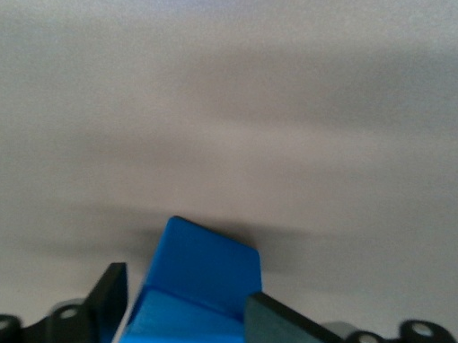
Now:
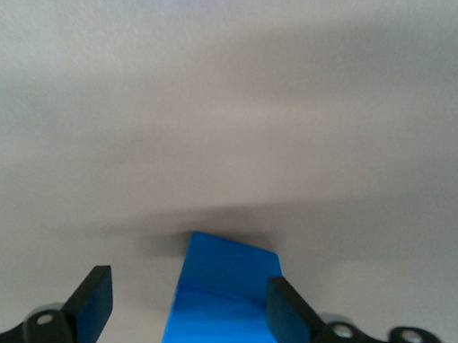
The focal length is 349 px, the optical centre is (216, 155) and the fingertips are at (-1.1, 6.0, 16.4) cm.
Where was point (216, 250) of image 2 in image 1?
[195, 241]
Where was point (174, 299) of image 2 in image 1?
[138, 298]
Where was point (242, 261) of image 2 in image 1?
[222, 258]
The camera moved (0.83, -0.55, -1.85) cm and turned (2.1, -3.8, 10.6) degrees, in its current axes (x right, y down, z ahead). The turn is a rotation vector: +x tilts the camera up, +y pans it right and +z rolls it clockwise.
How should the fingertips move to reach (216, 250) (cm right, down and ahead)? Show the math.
In image 1: (195, 241)
Lens distortion: small
With the camera's turn undone = (195, 241) rotated by (-2.1, 3.8, -10.6) degrees = (235, 255)
Disparity in x = 235 - 216 = 19 px
Pixels from centre = 235 - 216 = 19 px
Depth = (focal length × move right - pixels from centre × move ahead) / disparity = (349 × 0.83 - 19 × (-1.85)) / 19 = (289.67 - (-35.15)) / 19 = 324.82 / 19 = 17.1 cm
Right of the camera = (x - centre x) × depth / focal length = (216 - 216) × 17.1 / 349 = 0.0 cm
Down from the camera = (y - centre y) × depth / focal length = (250 - 155) × 17.1 / 349 = 4.7 cm
Offset = (right, down, depth) - fingertips = (0.0, 4.7, 17.1) - (-1.1, 6.0, 16.4) = (1.1, -1.3, 0.7) cm
Would the fingertips close on that exact spot? maybe
